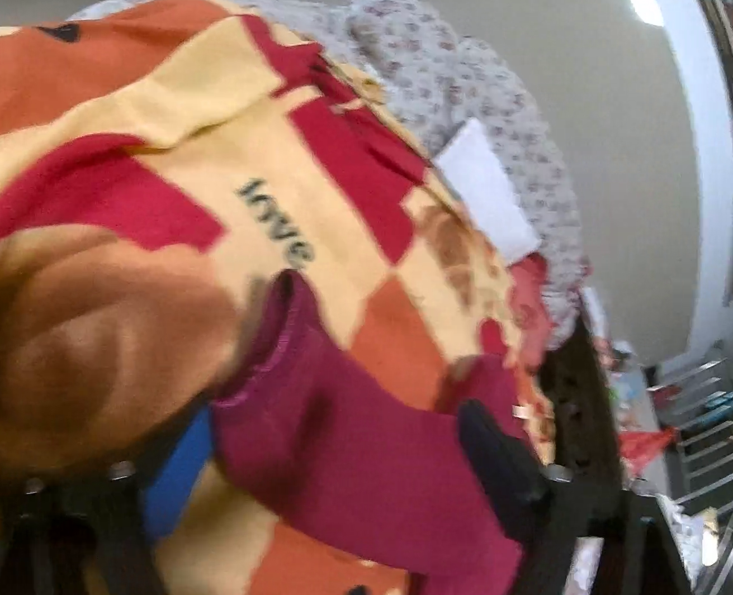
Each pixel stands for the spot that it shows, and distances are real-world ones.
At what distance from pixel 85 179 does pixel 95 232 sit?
0.075 feet

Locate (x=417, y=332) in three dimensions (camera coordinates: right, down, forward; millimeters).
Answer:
(38, 26, 251)

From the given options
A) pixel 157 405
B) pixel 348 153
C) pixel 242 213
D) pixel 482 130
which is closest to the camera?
pixel 157 405

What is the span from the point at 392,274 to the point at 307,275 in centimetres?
7.5

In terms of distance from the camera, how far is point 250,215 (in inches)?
5.82

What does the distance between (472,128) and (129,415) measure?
89.0 cm

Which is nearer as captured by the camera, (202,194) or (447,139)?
(202,194)

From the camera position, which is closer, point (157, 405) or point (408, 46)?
point (157, 405)

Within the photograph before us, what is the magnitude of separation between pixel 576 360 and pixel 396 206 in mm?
1474

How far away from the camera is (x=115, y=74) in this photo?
0.10 meters

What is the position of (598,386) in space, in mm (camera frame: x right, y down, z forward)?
(992, 357, 1182)

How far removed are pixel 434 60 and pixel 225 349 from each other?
85.8 centimetres

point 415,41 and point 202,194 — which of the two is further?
point 415,41

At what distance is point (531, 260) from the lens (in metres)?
1.01

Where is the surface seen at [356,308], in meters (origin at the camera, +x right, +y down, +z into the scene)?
(-0.006, 0.006, 0.208)

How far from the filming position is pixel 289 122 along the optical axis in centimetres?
18.2

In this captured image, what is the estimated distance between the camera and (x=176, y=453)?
6.7 cm

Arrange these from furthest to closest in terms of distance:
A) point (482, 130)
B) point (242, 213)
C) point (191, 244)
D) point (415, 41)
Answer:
point (482, 130) → point (415, 41) → point (242, 213) → point (191, 244)

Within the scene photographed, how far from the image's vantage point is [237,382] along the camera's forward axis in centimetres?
10.2

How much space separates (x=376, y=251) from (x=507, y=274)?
511mm

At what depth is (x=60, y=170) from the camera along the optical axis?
0.07 metres

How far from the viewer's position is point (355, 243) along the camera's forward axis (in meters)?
0.21

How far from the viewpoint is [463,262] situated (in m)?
0.41
